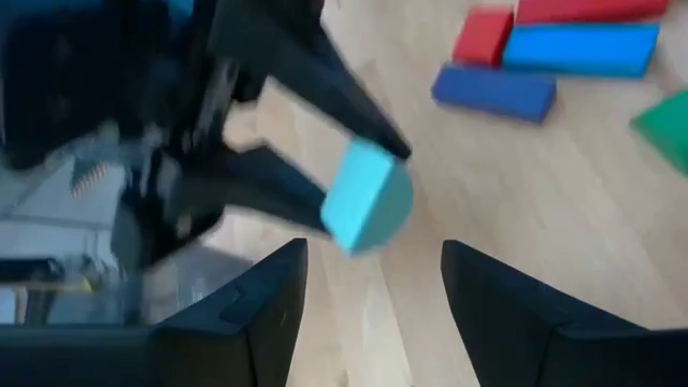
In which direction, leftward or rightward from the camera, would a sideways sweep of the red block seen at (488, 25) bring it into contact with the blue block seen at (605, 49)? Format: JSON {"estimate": "rightward"}
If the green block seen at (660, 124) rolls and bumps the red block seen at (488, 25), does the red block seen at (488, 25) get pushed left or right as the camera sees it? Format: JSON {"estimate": "left"}
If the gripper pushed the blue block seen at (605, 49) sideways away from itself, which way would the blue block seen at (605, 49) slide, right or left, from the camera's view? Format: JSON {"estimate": "right"}
